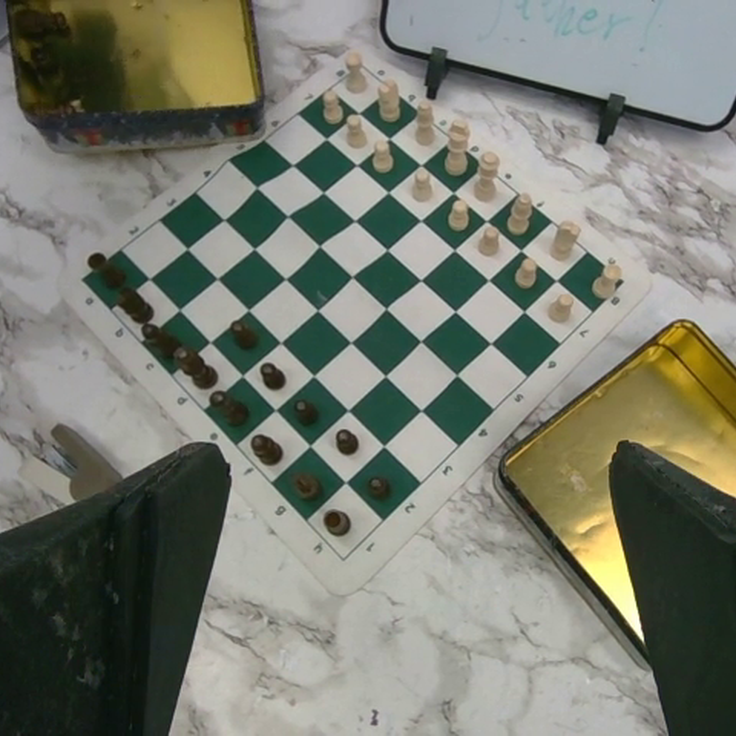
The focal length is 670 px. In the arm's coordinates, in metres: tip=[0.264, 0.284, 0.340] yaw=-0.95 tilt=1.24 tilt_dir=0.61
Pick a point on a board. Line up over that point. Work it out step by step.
Board: at (289, 244)
Going straight down, the gripper lands at: (420, 570)
Offset right in the picture ≈ -0.102 m
Offset up in the picture ≈ 0.245 m
Picture right, in the arm's axes = (cos(yaw), sin(yaw)) = (cos(-0.95), sin(-0.95)) = (0.582, -0.813)
Picture up, in the arm's axes = (-sin(yaw), cos(yaw)) = (0.813, 0.582)
Move = offset right × picture right + offset up × picture up = -0.102 × (0.582, -0.813) + 0.245 × (0.813, 0.582) = (0.140, 0.226) m
New position = tip + move = (0.264, 0.284) + (0.140, 0.226) = (0.404, 0.510) m
Length of the move = √(0.140² + 0.226²) = 0.266 m
Lined up before the move (within 0.02 m)? 0.266 ≥ 0.02, so no
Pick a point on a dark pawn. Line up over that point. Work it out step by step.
Dark pawn: at (275, 379)
Going straight down, the gripper lands at: (420, 570)
Offset right in the picture ≈ -0.104 m
Offset up in the picture ≈ 0.131 m
Picture right, in the arm's axes = (cos(yaw), sin(yaw)) = (cos(-0.95), sin(-0.95)) = (0.582, -0.813)
Picture up, in the arm's axes = (-sin(yaw), cos(yaw)) = (0.813, 0.582)
Move = offset right × picture right + offset up × picture up = -0.104 × (0.582, -0.813) + 0.131 × (0.813, 0.582) = (0.046, 0.161) m
New position = tip + move = (0.264, 0.284) + (0.046, 0.161) = (0.310, 0.445) m
Length of the move = √(0.046² + 0.161²) = 0.167 m
Lined up before the move (within 0.02 m)? 0.167 ≥ 0.02, so no
